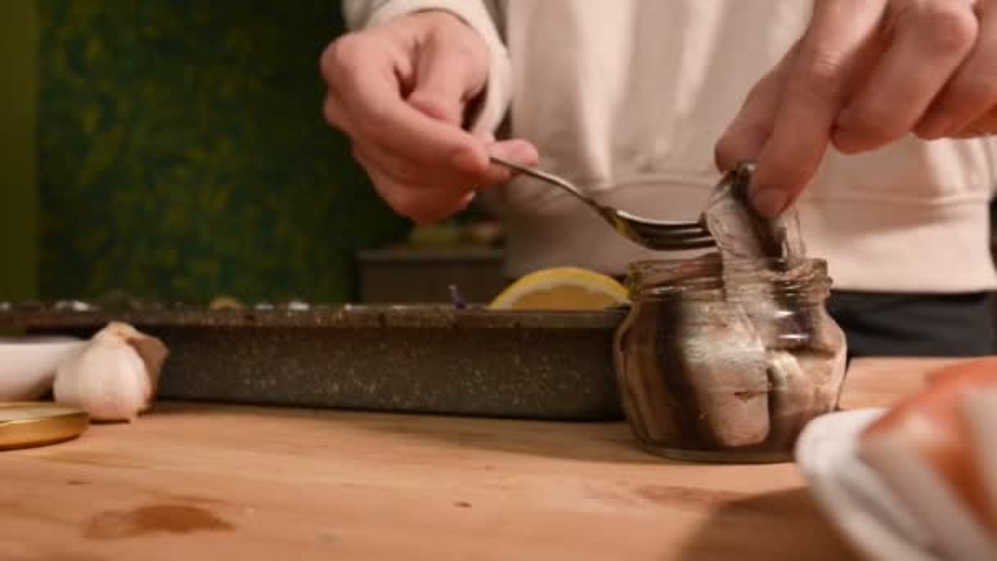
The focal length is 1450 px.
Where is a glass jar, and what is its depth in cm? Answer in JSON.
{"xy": [727, 356], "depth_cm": 44.4}
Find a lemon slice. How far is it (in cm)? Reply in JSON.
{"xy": [561, 291], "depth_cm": 58.0}
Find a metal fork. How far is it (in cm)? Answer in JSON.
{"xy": [628, 220], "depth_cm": 53.8}
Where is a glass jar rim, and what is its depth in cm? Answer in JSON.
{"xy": [728, 278], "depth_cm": 45.7}
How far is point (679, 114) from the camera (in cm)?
72.2
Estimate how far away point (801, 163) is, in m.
0.491
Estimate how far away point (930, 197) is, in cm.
69.7
